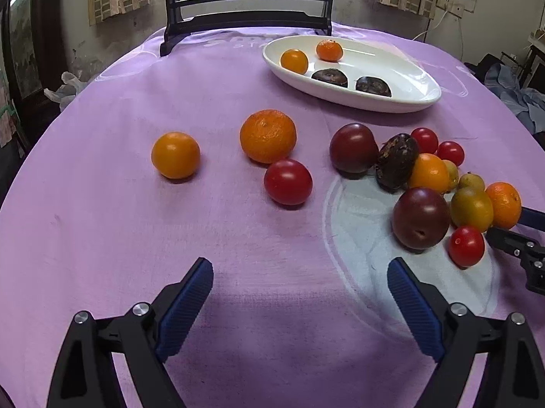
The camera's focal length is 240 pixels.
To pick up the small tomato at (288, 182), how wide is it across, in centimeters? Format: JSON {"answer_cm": 3.2}
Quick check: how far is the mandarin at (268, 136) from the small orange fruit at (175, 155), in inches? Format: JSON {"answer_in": 2.7}
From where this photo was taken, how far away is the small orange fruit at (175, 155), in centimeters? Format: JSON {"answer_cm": 14.9}
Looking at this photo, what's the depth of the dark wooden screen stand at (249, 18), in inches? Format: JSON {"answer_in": 15.5}
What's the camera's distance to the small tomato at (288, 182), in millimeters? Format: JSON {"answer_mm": 150}
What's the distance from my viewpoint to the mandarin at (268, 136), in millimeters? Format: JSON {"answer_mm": 168}
